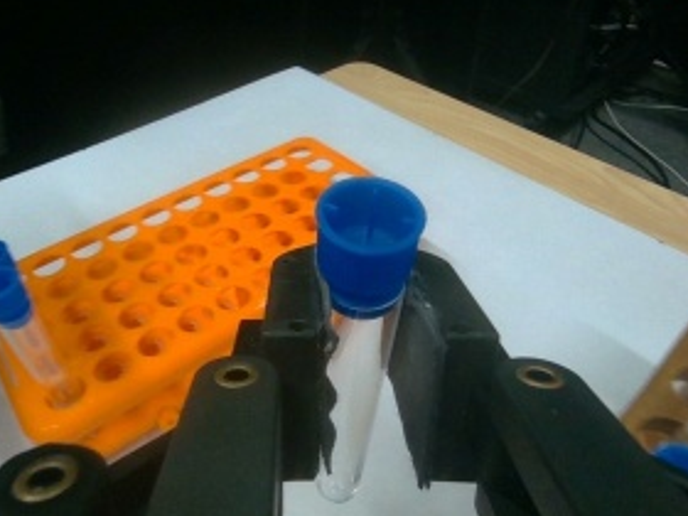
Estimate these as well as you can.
Between point x=234, y=399 and point x=55, y=409, the one that comes first in depth is point x=234, y=399.
Seen from the camera, point x=414, y=1 lies at a depth of 148.0 centimetres.
The camera is separated from point x=681, y=286 by 35.0 centimetres.
In camera coordinates, point x=30, y=359 has a depth of 20.3 centimetres.
In camera coordinates, point x=401, y=453 has a depth of 26.4 centimetres.
Point x=445, y=158 sits 45.7 centimetres from the camera.
The distance separating point x=401, y=453 and point x=234, y=399 is roughly 21.9 centimetres.
The distance separating point x=681, y=286 and point x=414, y=1 is roughly 133.9 centimetres.
